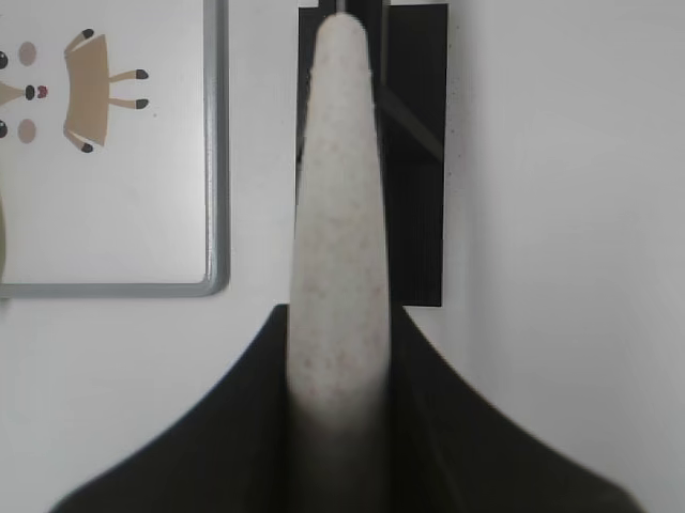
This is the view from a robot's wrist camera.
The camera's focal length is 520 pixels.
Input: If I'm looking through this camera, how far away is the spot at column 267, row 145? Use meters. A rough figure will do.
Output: That's 0.28 meters.
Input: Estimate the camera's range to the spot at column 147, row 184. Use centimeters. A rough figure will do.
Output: Roughly 28 centimeters from the viewpoint.
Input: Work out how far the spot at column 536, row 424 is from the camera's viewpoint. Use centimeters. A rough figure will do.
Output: It's 27 centimeters away.
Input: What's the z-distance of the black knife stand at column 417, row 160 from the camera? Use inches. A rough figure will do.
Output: Looks like 10 inches.
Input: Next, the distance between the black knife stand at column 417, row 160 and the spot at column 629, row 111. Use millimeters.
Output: Roughly 107 millimeters.
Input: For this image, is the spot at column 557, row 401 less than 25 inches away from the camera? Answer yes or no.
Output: Yes
